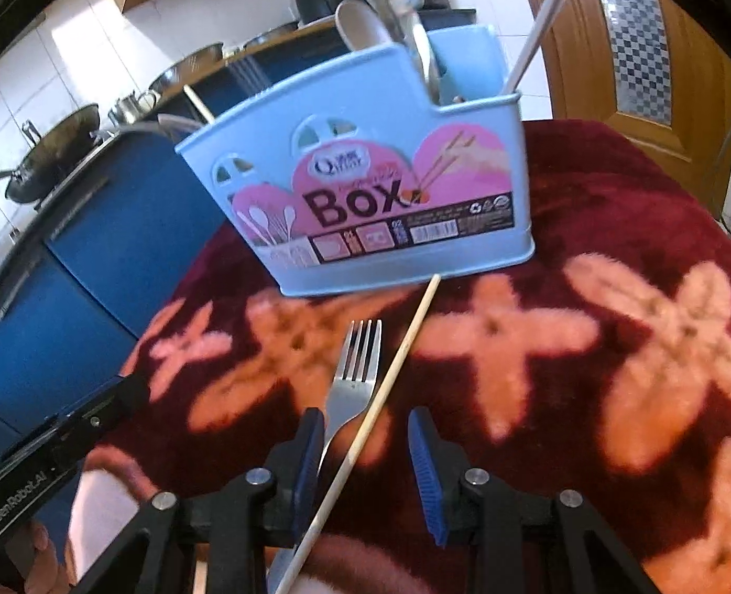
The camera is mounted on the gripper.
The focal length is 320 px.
the metal fork @ (358,375) z distance from camera: 0.161 m
farther from lens, the light blue utensil box @ (363,192) or the point at (471,277): the point at (471,277)
the point at (458,489) distance from lens: 0.070 m
lens-to-wooden chopstick @ (389,386) distance: 0.150 m
measured distance the wooden chopstick @ (389,386) to the metal fork @ (358,375): 0.019 m
